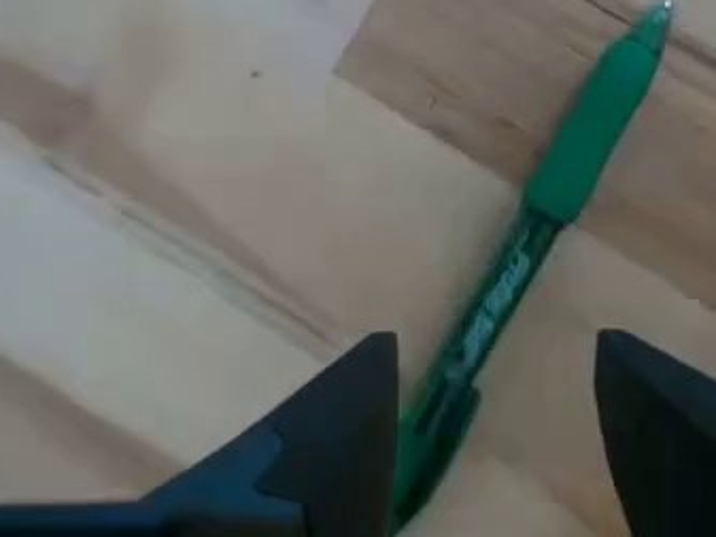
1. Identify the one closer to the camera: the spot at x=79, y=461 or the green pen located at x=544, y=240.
The green pen located at x=544, y=240.
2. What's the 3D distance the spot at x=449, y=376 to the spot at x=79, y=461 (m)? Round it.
About 0.09 metres apart.
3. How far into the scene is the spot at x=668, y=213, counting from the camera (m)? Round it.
The spot at x=668, y=213 sits about 0.13 metres away.
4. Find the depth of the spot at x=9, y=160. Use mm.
The depth is 154 millimetres.
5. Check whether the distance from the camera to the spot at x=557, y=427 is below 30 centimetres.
Yes.
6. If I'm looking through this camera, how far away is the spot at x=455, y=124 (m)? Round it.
About 0.14 metres.
